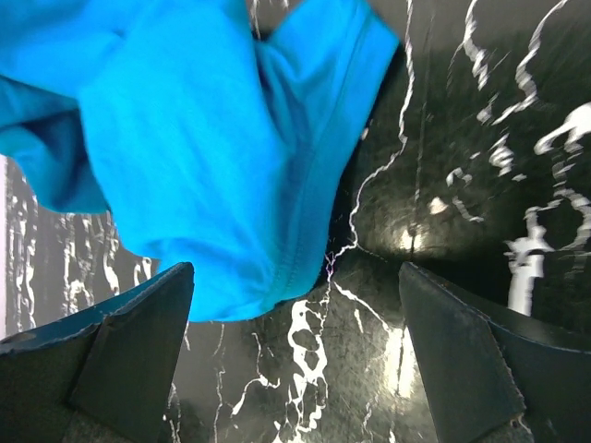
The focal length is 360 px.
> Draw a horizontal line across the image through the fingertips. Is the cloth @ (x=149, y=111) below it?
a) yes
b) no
b)
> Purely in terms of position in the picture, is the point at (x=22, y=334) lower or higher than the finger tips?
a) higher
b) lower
b)
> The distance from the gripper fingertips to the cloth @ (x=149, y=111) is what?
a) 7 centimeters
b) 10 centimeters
b)
